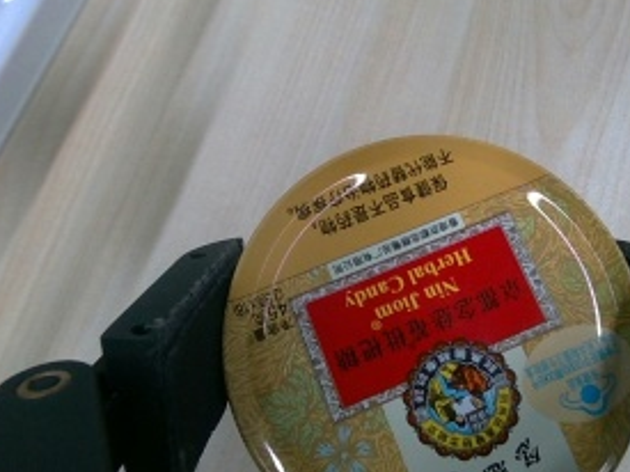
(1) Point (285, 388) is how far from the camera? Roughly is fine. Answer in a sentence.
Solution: Seen from the camera, point (285, 388) lies at a depth of 0.08 meters.
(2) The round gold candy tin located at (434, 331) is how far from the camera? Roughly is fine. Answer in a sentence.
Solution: Seen from the camera, the round gold candy tin located at (434, 331) lies at a depth of 0.08 meters.
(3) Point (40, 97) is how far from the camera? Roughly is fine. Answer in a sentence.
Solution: Seen from the camera, point (40, 97) lies at a depth of 0.18 meters.
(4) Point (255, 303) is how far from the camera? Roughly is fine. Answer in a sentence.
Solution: Seen from the camera, point (255, 303) lies at a depth of 0.08 meters.
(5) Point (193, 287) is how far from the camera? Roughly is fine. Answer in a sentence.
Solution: Seen from the camera, point (193, 287) lies at a depth of 0.08 meters.
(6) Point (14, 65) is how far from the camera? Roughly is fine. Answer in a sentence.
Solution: Seen from the camera, point (14, 65) lies at a depth of 0.18 meters.
